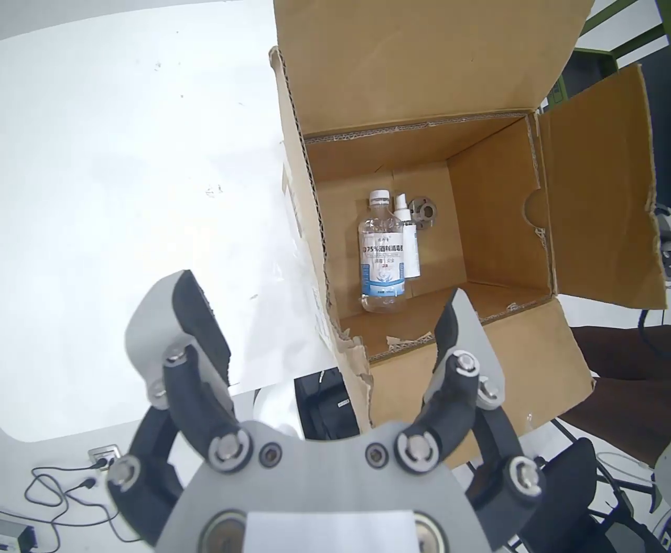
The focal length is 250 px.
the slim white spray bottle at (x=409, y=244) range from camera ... 364mm
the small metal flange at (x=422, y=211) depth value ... 394mm
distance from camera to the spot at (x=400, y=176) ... 400mm
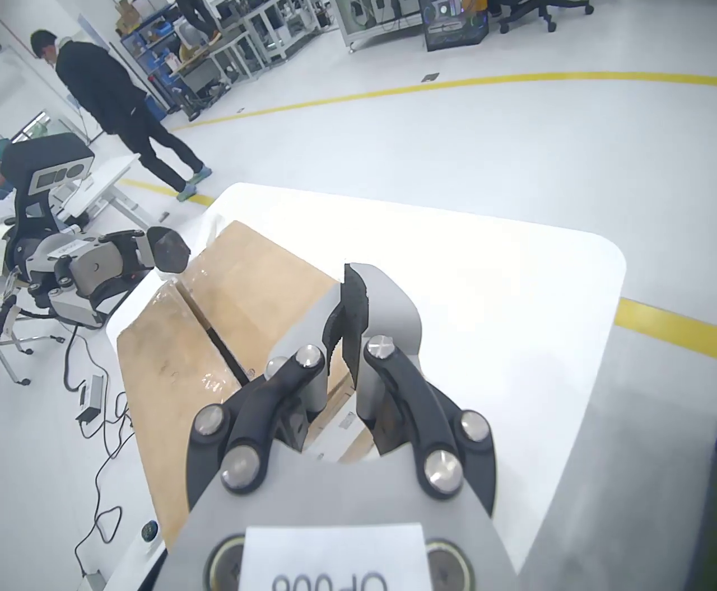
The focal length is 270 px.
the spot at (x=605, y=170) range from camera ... 1027mm
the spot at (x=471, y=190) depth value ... 1262mm
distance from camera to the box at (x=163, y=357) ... 303mm
